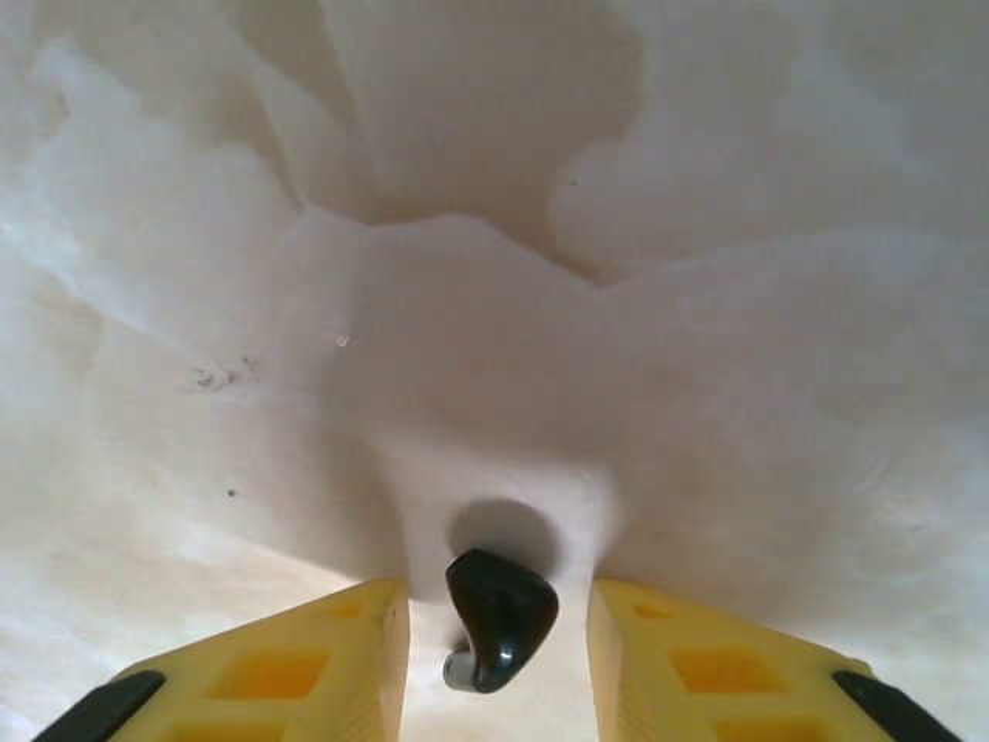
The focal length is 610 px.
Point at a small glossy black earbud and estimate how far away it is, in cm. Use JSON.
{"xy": [506, 603], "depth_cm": 8.6}
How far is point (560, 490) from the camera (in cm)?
8.2
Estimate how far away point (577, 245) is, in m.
0.065
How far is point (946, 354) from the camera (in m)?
0.066
